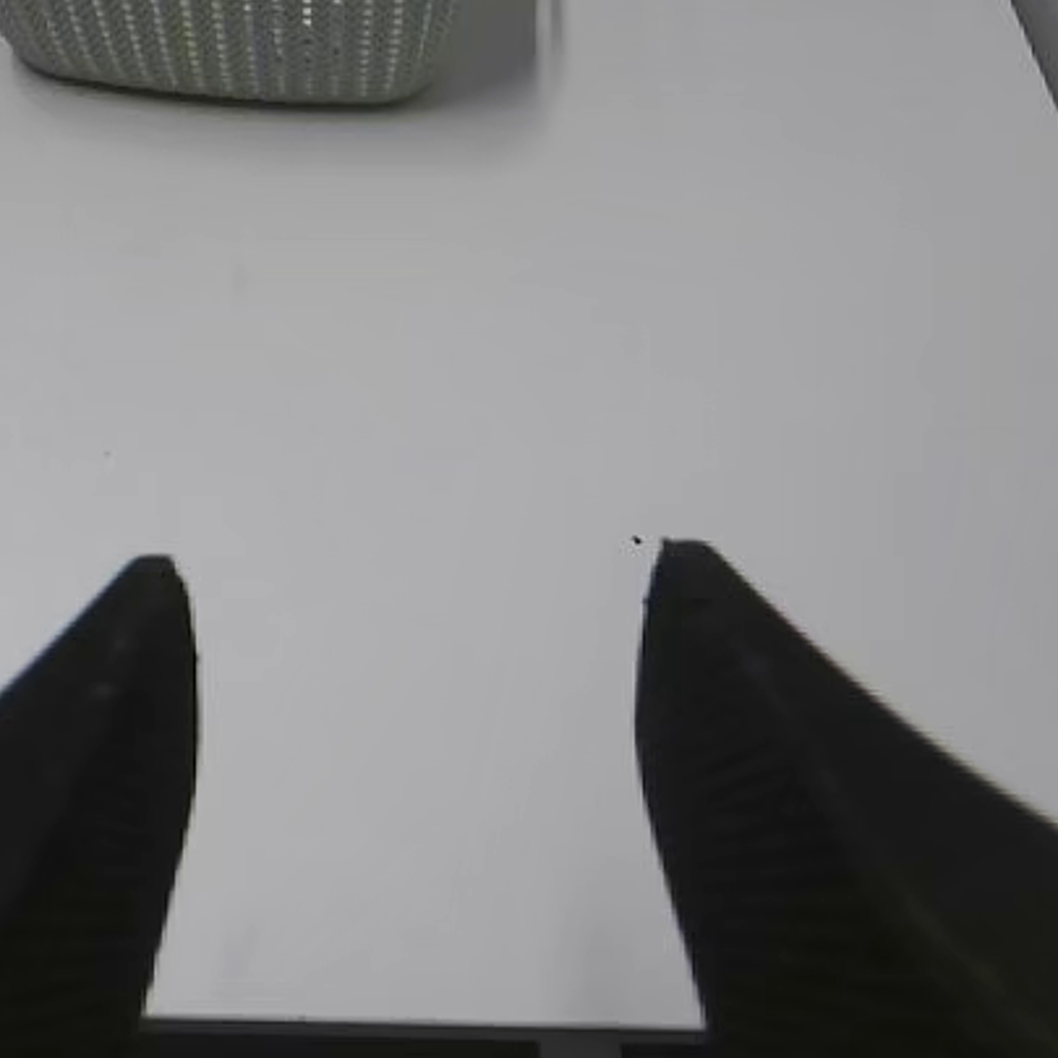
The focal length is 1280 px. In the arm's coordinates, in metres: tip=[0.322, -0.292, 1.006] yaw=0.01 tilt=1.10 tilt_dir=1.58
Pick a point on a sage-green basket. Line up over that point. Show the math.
Sage-green basket: at (236, 1)
Spot straight below the gripper: below the image
Error right in the image ~ -0.059 m
Error up in the image ~ 0.323 m
Image right, in the arm's axes = (cos(yaw), sin(yaw)) = (cos(0.01), sin(0.01)) = (1.000, 0.010)
Image up, in the arm's axes = (-sin(yaw), cos(yaw)) = (-0.010, 1.000)
Move = error right * image right + error up * image up = -0.059 * (1.000, 0.010) + 0.323 * (-0.010, 1.000) = (-0.062, 0.322) m
Goal = tip + move = (0.322, -0.292) + (-0.062, 0.322) = (0.260, 0.030) m
Length of the move = sqrt((-0.062)**2 + 0.322**2) = 0.328 m
Already lined up (within 0.02 m)? 0.328 >= 0.02, so no
